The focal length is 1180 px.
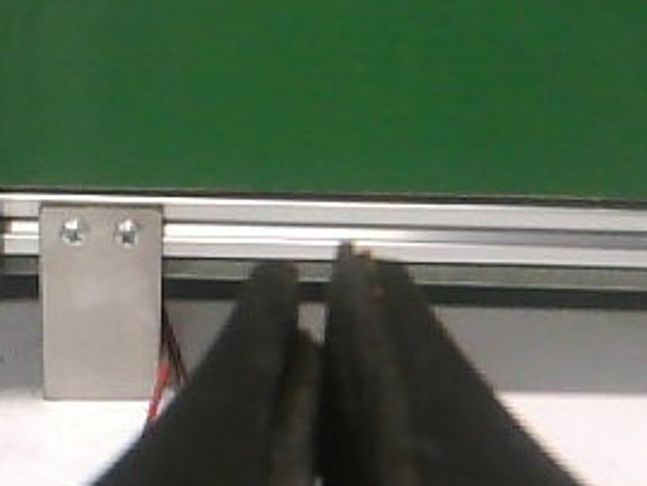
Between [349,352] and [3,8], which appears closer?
[349,352]

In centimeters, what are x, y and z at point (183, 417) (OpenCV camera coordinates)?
(-1.0, 1.2, 8.6)

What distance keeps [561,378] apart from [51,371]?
0.518 feet

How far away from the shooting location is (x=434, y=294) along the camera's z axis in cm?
41.4

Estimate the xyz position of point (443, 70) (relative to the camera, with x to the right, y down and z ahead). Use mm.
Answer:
(41, -58, 398)

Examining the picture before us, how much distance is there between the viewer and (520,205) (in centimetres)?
33.8

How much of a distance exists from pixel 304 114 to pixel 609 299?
0.430 feet

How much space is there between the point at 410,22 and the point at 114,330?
0.526 feet

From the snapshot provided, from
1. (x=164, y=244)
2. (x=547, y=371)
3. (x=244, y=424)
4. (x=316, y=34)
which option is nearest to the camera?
(x=244, y=424)

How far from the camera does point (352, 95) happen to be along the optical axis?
14.96 inches

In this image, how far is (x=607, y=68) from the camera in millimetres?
407

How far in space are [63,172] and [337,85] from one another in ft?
0.324

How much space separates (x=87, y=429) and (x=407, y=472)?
0.939 ft

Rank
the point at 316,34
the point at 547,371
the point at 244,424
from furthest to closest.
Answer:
the point at 316,34 → the point at 547,371 → the point at 244,424

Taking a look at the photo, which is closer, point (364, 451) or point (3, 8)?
point (364, 451)

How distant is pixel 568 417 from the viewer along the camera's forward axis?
37.1 centimetres

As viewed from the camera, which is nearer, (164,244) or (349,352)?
(349,352)

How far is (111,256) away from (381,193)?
0.077 meters

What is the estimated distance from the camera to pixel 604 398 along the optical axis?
1.243 feet

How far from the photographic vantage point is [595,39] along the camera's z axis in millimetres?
426

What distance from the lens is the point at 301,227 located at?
33.4 cm

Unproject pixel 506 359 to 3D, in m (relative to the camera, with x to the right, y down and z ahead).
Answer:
(0.059, 0.037, 0.391)

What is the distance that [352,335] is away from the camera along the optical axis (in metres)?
0.104
